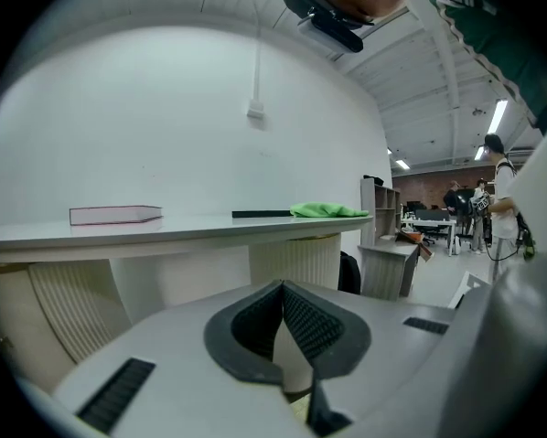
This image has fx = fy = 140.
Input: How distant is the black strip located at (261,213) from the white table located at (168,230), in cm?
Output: Around 21.6 cm.
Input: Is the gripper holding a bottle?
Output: No, there is nothing held between the gripper's jaws.
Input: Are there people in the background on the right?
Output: Yes, some people are standing in the background on the right.
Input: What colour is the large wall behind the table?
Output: White
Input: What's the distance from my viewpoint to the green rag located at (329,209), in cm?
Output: Somewhere near 25.9 cm.
